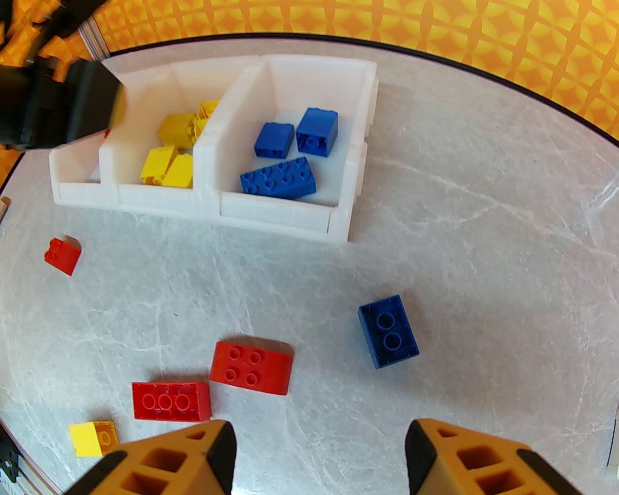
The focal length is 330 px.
**Question:** How far from the tips of my gripper is the yellow lego at x=95, y=439?
1. 344 mm 2. 236 mm 3. 111 mm 4. 162 mm
**Answer:** 2. 236 mm

**Question:** Forward gap along the gripper's axis between gripper tips and the dark blue brick at x=273, y=143?
1. 815 mm 2. 267 mm 3. 388 mm 4. 562 mm
**Answer:** 2. 267 mm

**Question:** I'm aiming for the dark blue brick at x=273, y=143: left or right from here?
1. left 2. right
**Answer:** 1. left

